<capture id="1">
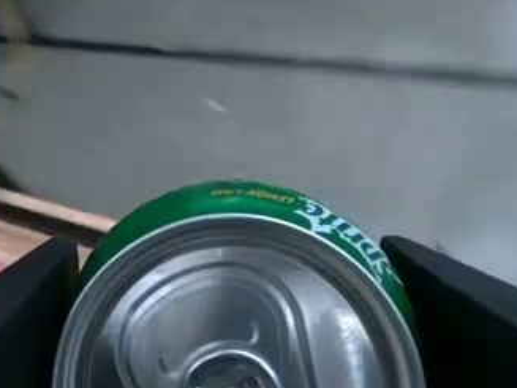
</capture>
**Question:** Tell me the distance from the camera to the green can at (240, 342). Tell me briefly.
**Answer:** Roughly 0.08 metres from the viewpoint.

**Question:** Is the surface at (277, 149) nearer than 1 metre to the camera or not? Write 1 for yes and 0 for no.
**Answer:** 0

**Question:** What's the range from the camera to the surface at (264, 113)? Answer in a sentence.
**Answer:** It's 1.90 metres away.

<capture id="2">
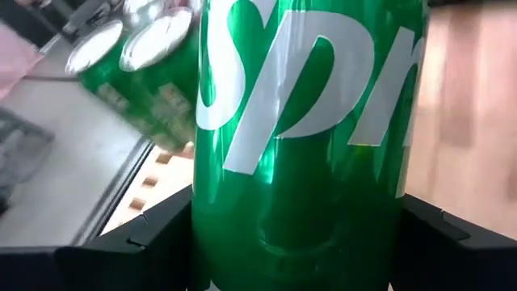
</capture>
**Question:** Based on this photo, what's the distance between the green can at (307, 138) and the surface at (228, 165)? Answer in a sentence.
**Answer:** I get 0.02 metres.

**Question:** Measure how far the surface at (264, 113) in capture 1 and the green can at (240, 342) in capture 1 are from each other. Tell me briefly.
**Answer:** Just about 1.85 metres.

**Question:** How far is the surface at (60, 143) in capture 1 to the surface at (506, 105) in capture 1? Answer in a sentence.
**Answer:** It's about 1.62 metres.

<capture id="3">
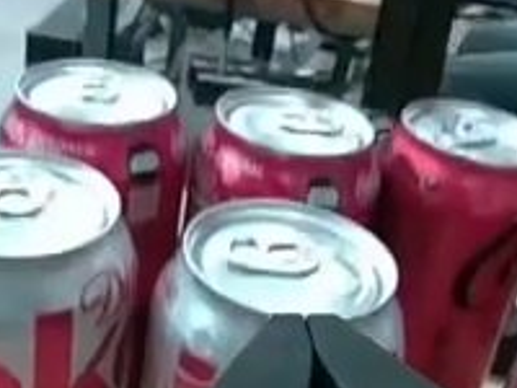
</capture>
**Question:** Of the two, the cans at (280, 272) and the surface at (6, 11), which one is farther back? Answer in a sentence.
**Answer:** The surface at (6, 11) is more distant.

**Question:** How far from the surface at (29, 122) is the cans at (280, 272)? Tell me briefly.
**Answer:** 0.11 metres

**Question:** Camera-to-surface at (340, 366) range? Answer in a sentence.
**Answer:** I'd estimate 0.09 metres.

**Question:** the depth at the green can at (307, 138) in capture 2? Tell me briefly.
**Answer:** Roughly 0.06 metres from the viewpoint.

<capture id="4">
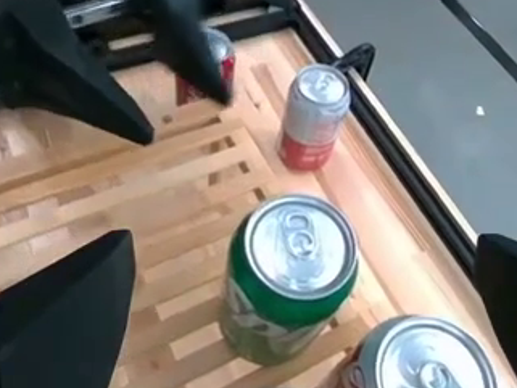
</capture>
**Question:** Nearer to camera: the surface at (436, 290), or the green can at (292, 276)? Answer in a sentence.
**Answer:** The green can at (292, 276) is closer.

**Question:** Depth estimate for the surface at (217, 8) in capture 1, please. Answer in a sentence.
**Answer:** It's roughly 2.38 metres from the lens.

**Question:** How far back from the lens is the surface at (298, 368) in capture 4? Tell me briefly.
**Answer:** Somewhere near 0.34 metres.

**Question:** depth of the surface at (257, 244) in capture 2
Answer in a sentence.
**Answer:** That's 0.06 metres.

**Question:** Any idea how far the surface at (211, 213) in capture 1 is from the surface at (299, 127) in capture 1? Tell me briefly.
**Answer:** Approximately 1.77 metres.

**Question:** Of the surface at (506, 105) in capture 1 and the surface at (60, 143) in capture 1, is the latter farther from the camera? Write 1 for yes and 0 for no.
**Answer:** 1

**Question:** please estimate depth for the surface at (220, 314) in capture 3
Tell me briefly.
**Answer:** Maybe 0.19 metres.

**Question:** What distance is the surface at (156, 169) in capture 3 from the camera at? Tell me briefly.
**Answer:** About 0.27 metres.

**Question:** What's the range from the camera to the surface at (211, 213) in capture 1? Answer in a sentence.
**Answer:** I'd say 0.08 metres.

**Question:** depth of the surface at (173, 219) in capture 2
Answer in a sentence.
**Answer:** The depth is 0.07 metres.

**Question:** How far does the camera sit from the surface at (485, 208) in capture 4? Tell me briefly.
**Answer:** Somewhere near 1.65 metres.

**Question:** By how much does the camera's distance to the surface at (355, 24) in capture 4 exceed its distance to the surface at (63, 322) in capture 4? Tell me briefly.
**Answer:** 1.96 metres farther.

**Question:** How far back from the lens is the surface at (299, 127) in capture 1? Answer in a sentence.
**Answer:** I'd estimate 1.83 metres.

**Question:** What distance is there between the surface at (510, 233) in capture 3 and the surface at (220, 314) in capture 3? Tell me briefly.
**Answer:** Roughly 0.13 metres in a straight line.

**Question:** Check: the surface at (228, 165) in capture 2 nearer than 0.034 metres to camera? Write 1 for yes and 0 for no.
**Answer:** 0

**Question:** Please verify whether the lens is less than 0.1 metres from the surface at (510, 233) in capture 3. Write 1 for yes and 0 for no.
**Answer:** 0

